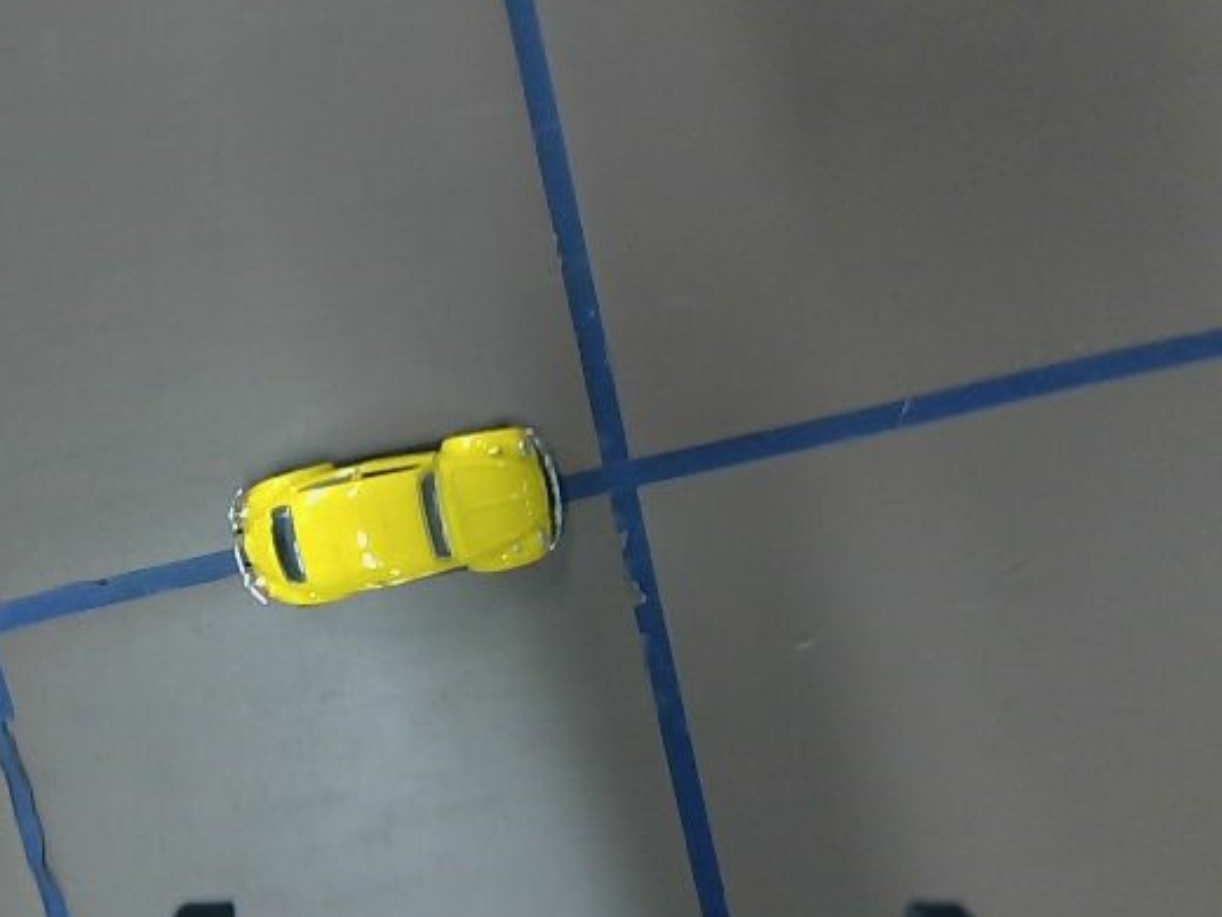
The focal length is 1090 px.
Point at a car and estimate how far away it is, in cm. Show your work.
Pixel: (325, 532)
Opposite edges: (234, 552), (558, 487)
Apparent size = sqrt((558 - 234)^2 + (552 - 487)^2) = 330 px
True size ≈ 10.6 cm
Depth = focal length * true size / apparent size = 1090 * 10.6 / 330 = 35.0 cm
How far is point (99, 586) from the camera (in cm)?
35.3
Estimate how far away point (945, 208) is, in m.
0.330
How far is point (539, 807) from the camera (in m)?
0.356
